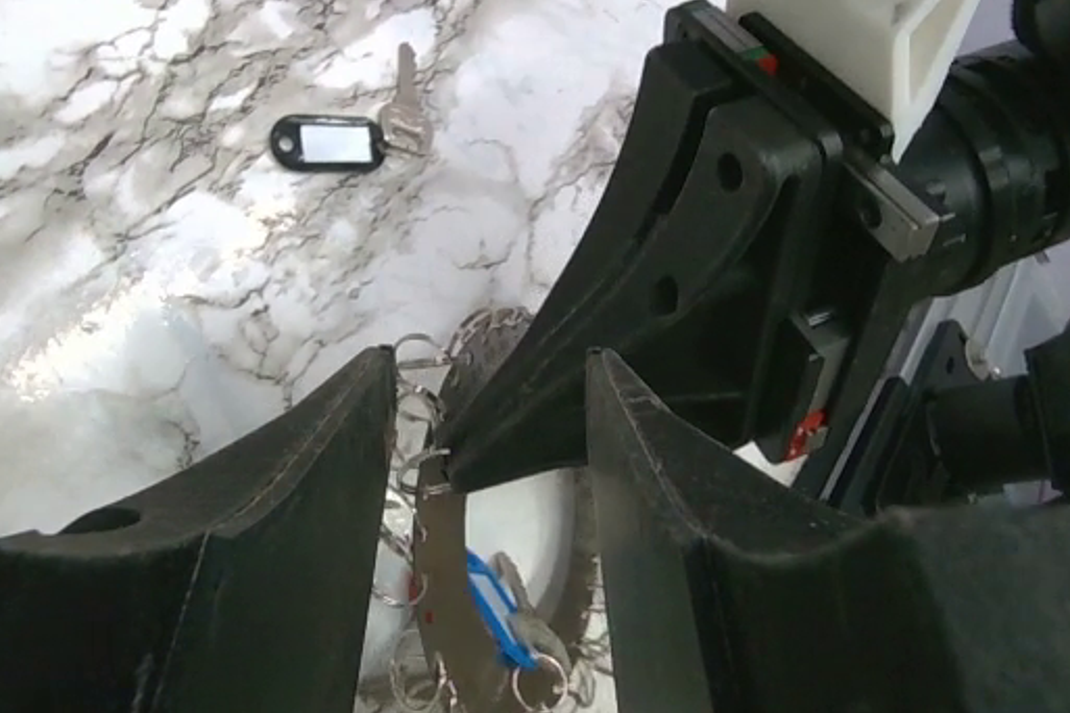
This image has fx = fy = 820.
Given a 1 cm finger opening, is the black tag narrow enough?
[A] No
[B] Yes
[A] No
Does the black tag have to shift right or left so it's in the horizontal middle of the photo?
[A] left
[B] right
[B] right
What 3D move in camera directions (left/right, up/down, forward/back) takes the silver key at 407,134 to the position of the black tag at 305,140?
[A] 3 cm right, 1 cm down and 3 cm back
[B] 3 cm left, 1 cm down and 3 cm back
[B] 3 cm left, 1 cm down and 3 cm back
